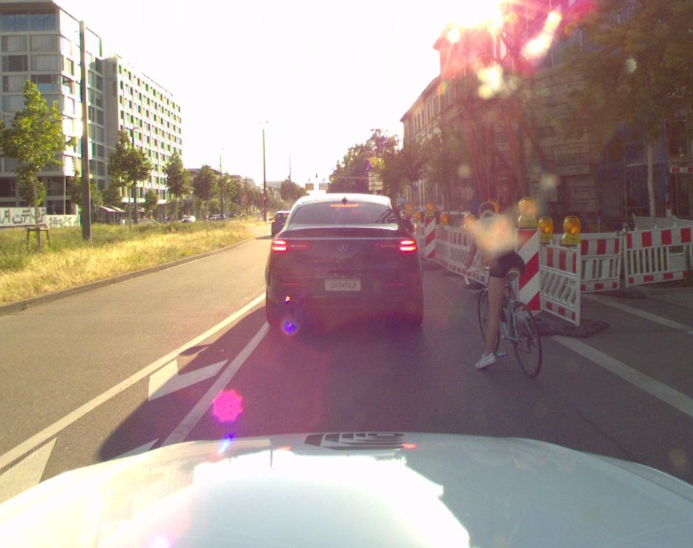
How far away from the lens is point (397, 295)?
7.20m

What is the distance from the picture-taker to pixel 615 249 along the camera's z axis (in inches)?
404

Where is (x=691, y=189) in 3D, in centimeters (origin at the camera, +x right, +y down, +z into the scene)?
(959, -237, 1673)

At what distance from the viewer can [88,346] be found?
6.92m

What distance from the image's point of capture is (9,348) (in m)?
6.94

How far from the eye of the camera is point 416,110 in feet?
209

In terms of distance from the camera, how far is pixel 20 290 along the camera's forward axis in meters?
10.3

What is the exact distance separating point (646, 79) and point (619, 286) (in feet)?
12.2

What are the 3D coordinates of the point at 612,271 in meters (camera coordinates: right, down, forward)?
(4.98, -0.08, 11.46)

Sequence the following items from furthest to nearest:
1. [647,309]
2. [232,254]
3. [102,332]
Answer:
[232,254], [647,309], [102,332]

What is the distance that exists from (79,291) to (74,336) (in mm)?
3896

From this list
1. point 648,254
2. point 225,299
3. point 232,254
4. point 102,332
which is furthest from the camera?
point 232,254

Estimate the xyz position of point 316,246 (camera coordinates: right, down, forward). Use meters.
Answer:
(-0.36, -0.34, 7.15)

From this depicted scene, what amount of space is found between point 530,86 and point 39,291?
1330cm

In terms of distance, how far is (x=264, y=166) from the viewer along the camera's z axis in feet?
239

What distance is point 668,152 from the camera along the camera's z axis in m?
17.7

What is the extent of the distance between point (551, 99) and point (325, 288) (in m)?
12.0

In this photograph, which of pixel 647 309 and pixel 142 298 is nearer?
pixel 647 309

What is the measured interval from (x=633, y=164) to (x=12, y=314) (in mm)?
15260

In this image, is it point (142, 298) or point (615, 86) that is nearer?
point (142, 298)

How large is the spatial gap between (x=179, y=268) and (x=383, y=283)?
10002 millimetres

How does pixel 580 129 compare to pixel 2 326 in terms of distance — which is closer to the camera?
pixel 2 326

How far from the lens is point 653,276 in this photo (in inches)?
414
